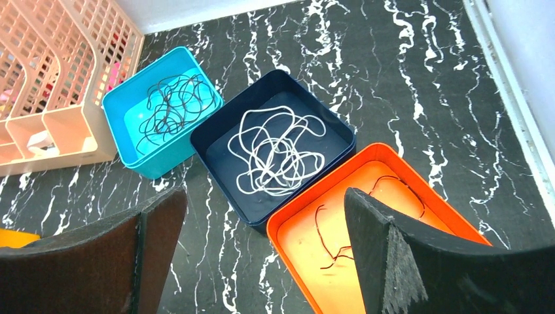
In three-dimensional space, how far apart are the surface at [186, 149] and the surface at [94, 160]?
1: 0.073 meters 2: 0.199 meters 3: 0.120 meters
2: 0.199 meters
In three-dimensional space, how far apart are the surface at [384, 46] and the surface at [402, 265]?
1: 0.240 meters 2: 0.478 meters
2: 0.478 meters
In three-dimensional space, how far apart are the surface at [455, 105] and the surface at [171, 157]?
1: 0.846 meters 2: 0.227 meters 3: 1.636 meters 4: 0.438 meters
4: 0.438 meters
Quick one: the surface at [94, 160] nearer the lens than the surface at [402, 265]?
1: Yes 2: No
2: No
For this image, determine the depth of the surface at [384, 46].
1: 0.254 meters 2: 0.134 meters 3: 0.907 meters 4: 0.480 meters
4: 0.480 meters
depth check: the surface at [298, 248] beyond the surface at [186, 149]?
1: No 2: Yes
1: No
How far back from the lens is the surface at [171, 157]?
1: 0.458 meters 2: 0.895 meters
1: 0.458 meters
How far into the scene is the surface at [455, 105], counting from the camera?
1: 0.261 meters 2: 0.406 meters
2: 0.406 meters
